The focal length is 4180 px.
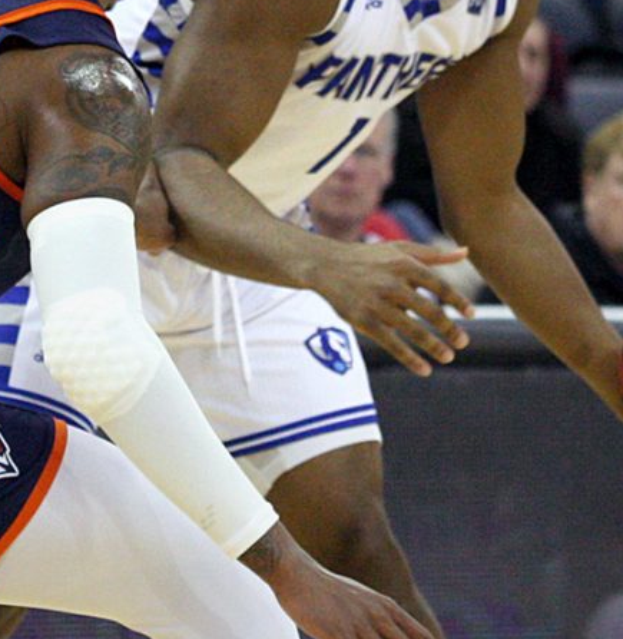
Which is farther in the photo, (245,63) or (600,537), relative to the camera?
(600,537)

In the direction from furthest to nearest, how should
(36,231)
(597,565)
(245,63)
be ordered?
(597,565), (245,63), (36,231)

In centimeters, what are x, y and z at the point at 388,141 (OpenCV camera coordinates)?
(18, -42, 988)

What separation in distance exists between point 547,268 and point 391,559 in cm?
73

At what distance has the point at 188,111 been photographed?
18.8ft

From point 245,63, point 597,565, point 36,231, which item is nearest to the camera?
point 36,231

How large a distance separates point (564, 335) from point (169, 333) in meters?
0.66

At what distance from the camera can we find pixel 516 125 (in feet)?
21.6

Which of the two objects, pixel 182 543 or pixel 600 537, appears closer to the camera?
pixel 182 543

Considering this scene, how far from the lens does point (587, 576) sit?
26.7 ft

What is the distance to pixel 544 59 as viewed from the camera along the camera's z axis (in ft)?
39.7

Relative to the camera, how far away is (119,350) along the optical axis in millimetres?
4451

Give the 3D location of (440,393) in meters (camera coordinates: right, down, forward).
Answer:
(0.25, 0.14, 8.06)

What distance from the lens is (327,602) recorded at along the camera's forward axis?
15.5 feet

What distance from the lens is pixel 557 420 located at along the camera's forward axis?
8167 mm

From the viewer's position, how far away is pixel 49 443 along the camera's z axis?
16.2 feet

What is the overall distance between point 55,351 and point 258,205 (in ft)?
3.61

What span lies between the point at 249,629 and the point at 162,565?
166 mm

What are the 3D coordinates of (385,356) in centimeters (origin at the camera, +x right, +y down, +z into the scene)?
(14, 7, 800)

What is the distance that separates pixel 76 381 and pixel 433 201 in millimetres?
6794

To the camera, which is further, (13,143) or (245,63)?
(245,63)

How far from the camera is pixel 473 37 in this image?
6334 millimetres
